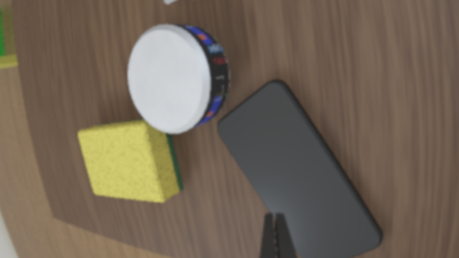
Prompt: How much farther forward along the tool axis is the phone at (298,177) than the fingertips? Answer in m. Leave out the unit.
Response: 0.09

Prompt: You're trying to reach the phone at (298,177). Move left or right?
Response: right

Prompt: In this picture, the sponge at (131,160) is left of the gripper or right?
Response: left

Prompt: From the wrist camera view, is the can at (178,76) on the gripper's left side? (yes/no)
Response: yes

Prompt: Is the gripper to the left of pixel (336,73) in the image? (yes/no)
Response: yes

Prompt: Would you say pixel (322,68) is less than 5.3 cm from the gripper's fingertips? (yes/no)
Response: no

